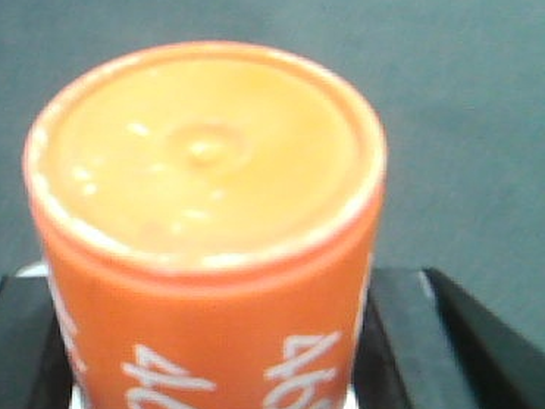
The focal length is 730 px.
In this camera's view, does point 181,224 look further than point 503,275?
No

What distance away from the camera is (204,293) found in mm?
72

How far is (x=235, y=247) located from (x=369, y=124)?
0.025 metres

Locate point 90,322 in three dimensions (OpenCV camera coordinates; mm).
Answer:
(-21, 13, 83)

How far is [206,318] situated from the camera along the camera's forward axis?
0.073 m

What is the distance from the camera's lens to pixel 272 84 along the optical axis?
0.097m

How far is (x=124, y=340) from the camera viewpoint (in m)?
0.080

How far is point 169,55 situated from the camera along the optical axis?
0.099 meters

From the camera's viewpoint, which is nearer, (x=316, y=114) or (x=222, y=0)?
(x=316, y=114)

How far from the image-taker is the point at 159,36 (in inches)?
18.19

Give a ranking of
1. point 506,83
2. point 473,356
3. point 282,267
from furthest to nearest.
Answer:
point 506,83 → point 473,356 → point 282,267

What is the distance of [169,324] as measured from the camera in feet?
0.245

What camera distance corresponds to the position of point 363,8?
0.517 meters

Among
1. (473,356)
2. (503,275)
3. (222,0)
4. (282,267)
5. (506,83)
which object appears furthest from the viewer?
(222,0)

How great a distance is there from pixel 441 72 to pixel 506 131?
0.064 metres

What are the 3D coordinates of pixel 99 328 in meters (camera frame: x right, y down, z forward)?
(-0.019, 0.014, 0.083)

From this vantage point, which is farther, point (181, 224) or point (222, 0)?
point (222, 0)

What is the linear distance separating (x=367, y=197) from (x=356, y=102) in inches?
0.75

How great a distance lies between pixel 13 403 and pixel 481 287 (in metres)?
0.267

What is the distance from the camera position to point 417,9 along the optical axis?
0.521m

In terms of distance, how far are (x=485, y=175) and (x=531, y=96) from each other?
0.303ft

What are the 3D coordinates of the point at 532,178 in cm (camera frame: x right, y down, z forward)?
(13.0, -1.4, 38.4)

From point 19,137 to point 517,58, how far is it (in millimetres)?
313
